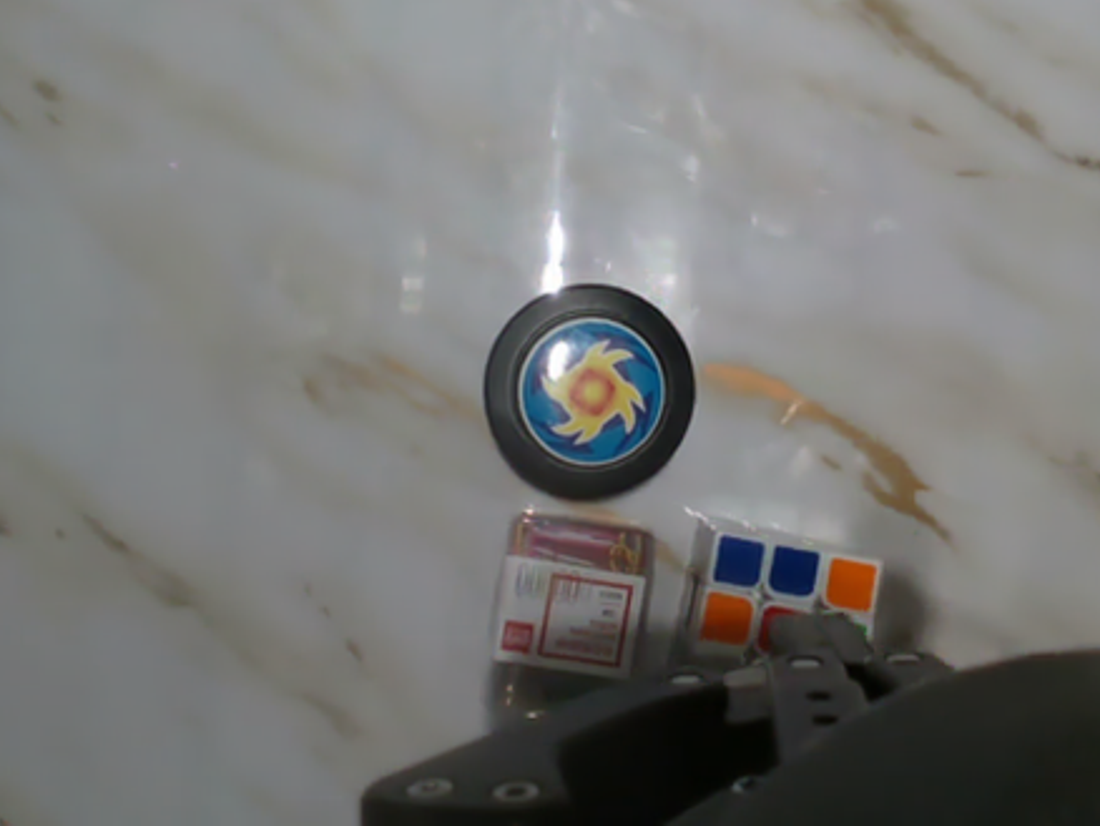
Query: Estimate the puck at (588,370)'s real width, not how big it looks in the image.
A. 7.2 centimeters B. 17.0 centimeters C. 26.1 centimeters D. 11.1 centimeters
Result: A
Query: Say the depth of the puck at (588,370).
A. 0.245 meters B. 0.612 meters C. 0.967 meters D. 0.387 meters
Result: D
